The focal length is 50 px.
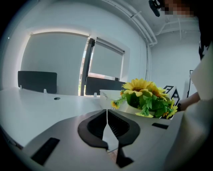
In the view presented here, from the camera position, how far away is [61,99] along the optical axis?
0.387 metres

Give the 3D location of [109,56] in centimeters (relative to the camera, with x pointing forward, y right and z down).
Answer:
(92.4, 6.3, -57.8)

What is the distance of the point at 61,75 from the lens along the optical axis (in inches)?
22.15

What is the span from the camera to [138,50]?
1090mm

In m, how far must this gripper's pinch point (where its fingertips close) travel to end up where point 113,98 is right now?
0.457

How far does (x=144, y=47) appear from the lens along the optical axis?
130.0 cm

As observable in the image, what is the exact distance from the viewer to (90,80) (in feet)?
1.908

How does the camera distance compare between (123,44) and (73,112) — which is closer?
(73,112)

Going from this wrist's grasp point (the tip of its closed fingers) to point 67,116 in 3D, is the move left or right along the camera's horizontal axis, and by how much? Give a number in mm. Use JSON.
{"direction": "left", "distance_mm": 242}

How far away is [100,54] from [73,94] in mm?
822

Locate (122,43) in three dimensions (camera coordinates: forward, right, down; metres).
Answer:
(0.801, 0.306, -0.837)

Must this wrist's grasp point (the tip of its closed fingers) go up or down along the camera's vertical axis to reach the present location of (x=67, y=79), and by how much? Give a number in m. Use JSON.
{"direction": "up", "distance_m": 0.138}

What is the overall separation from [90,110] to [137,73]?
52.40 inches

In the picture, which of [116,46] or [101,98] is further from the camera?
[116,46]

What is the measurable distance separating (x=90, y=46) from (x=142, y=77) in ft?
5.163

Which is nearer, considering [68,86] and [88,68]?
[68,86]

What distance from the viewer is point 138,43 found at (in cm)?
109.6

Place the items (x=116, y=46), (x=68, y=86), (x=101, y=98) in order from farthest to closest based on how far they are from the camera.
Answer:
(x=116, y=46) > (x=68, y=86) > (x=101, y=98)

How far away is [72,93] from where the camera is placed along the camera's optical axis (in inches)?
26.68

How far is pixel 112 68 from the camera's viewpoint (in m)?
1.002

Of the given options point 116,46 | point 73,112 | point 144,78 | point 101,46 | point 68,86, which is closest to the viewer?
point 73,112

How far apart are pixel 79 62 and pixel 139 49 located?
1.606 meters

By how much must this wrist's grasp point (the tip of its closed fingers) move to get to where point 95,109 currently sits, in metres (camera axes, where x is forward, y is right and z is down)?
(0.272, -0.096, 0.140)

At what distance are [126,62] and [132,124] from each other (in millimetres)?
1171

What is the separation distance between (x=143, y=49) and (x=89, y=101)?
2.115m

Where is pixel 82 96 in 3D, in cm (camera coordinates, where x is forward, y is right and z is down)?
(56.5, -29.2, 14.3)

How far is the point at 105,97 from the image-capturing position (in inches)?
13.47
